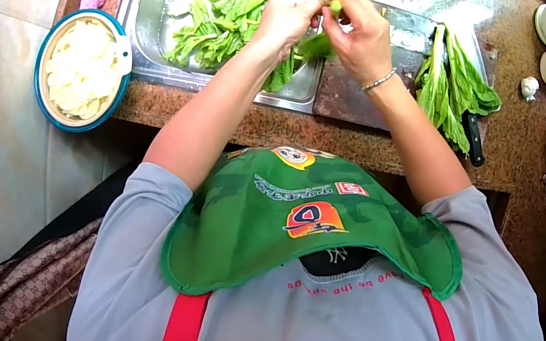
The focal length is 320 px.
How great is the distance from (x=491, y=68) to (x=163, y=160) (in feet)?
2.11

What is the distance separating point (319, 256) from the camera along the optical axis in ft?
0.89

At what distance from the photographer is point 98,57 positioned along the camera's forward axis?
1.566ft

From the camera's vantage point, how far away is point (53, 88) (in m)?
0.49

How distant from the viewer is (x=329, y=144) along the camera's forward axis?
589 mm

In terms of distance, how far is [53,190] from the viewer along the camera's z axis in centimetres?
62.3

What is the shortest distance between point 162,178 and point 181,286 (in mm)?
151

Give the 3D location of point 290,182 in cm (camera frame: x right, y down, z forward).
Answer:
(2.1, 1.5, 38.2)

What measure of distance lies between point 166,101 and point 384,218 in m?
0.46

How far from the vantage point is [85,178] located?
30.78 inches

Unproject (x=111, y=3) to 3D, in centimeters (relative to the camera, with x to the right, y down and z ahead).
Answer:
(-34.7, -33.7, 52.7)

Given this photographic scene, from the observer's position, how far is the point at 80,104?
0.49m

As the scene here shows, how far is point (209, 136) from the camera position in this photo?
1.165 feet

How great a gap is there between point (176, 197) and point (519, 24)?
0.82m

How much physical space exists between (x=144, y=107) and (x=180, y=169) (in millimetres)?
293

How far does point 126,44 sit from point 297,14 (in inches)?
12.19

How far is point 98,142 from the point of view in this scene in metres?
0.85

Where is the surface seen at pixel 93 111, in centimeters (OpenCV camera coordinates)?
(-33.1, -9.7, 50.0)
